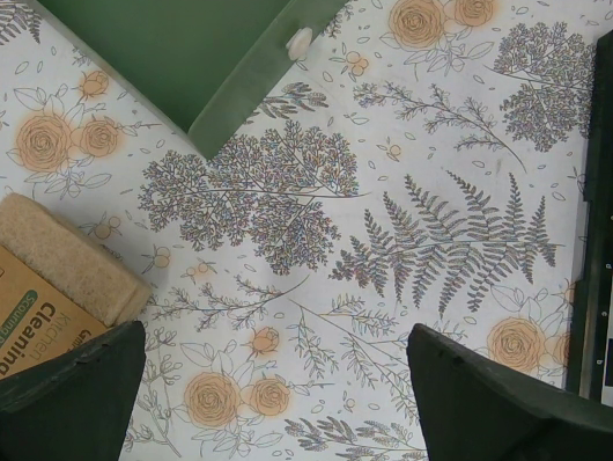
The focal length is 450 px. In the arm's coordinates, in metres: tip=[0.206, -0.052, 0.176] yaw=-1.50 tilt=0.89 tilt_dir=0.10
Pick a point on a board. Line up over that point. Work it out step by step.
Board: at (603, 166)
Going straight down, the gripper lands at: (282, 307)
Gap right in the picture ~ 0.211 m
Gap up in the picture ~ 0.097 m
Picture right, in the arm's axes = (cos(yaw), sin(yaw)) = (cos(-1.50), sin(-1.50)) = (0.071, -0.997)
Picture up, in the arm's axes = (-sin(yaw), cos(yaw)) = (0.997, 0.071)
Move = gap right * picture right + gap up * picture up = 0.211 * (0.071, -0.997) + 0.097 * (0.997, 0.071) = (0.112, -0.203) m
Goal = tip + move = (0.206, -0.052) + (0.112, -0.203) = (0.318, -0.255) m
Distance to move = sqrt(0.112**2 + (-0.203)**2) = 0.232 m
Already lined up (within 0.02 m)? 0.232 >= 0.02, so no
